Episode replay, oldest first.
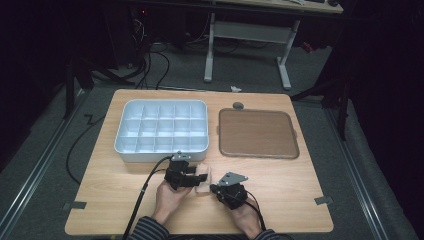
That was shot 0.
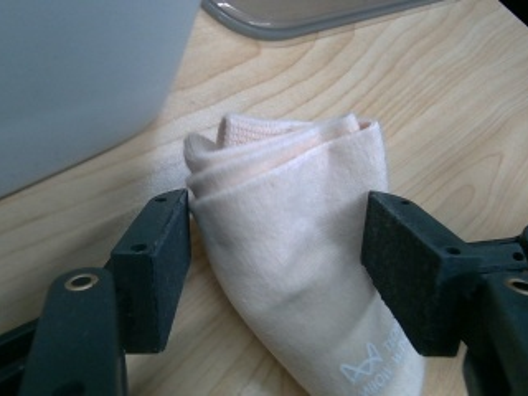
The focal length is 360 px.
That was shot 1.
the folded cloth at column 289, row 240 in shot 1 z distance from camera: 92 millimetres
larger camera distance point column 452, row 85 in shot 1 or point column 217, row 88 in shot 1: point column 452, row 85 in shot 1
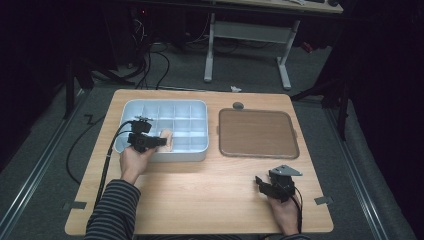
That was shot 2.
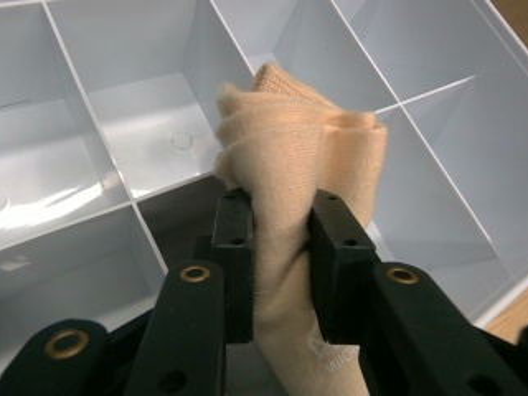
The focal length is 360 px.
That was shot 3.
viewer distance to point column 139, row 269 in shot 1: 66 millimetres
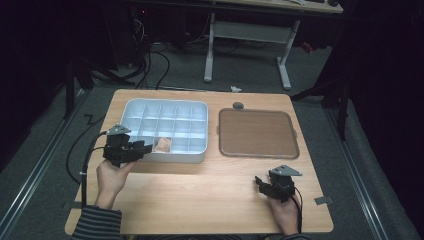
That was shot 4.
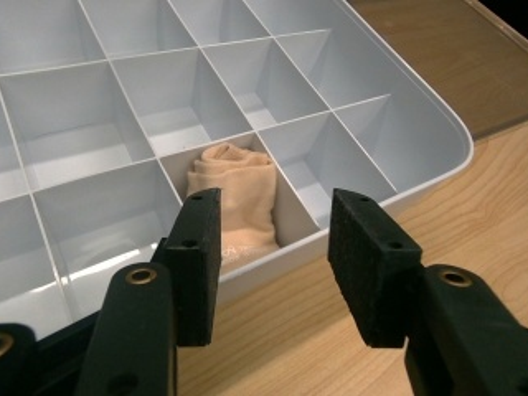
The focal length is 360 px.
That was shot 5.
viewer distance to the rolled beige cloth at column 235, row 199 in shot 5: 197 millimetres
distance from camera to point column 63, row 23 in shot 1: 63 millimetres
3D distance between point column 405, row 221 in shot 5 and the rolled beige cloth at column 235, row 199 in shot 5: 154 millimetres
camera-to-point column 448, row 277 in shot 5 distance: 71 millimetres
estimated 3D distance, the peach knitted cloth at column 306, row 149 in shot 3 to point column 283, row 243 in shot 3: 24 millimetres
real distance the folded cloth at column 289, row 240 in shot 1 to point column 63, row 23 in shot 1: 67 millimetres
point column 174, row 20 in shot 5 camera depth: 258 millimetres
